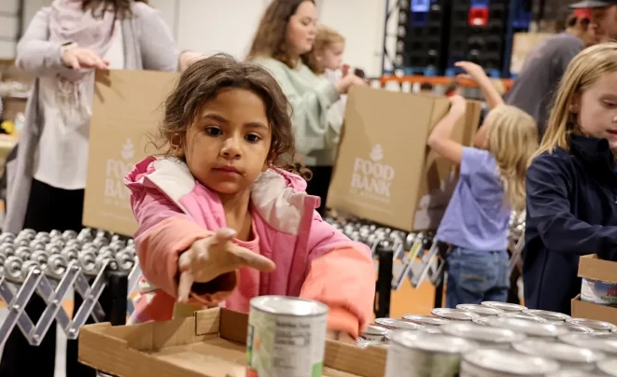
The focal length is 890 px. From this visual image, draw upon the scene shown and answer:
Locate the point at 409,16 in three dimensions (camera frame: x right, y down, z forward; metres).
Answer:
(0.93, -1.58, 8.15)

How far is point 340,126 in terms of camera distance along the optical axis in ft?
12.9

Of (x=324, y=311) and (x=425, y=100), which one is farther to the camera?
(x=425, y=100)

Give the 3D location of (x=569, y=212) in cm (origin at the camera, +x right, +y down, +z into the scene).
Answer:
(71, 6, 240)

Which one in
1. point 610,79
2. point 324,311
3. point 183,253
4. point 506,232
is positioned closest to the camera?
point 324,311

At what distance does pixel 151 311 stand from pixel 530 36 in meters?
6.53

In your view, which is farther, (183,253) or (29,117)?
(29,117)

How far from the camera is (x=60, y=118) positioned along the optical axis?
319 centimetres

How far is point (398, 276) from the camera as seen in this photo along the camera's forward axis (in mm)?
3596

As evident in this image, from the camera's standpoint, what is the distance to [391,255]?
3320 mm

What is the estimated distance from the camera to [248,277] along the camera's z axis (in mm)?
1554

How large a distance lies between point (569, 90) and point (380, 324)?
1.24 meters

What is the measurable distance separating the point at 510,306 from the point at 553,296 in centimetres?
88

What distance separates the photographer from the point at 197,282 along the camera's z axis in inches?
49.7

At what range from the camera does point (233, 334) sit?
1363 millimetres

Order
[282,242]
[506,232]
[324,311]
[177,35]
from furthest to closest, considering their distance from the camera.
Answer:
[177,35] > [506,232] > [282,242] > [324,311]

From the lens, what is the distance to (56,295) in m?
2.62

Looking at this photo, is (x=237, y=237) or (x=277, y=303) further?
(x=237, y=237)

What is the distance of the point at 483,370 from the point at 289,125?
2.95ft

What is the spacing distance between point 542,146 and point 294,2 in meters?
1.59

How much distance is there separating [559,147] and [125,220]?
4.94ft

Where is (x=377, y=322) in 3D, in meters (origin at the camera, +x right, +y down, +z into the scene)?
(0.12, 0.24, 1.58)

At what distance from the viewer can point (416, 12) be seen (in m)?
8.08
